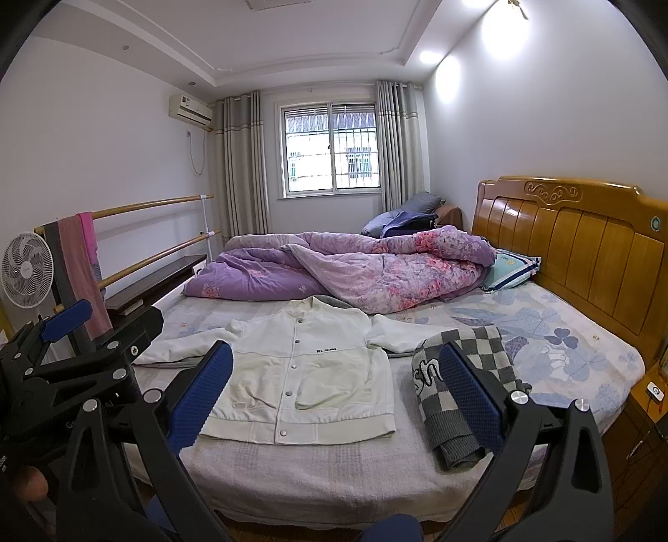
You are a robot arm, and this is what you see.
**Question:** So how far is the spot at pixel x=432, y=199 from the folded grey-and-white checkered garment at pixel x=436, y=396? Round it.
**Answer:** 9 ft

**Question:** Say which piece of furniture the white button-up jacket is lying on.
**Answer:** The white jacket is lying on the bed.

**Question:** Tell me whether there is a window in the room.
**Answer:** Yes, there is a window in the far wall.

**Question:** Please tell me the depth of the spot at pixel x=213, y=109 as seen from the camera. Round it.
**Answer:** 10 ft

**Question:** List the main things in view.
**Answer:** Bed, jacket, checkered garment, floral quilt, pillow, fan, wooden rails, curtains, window, air conditioner, robot grippers

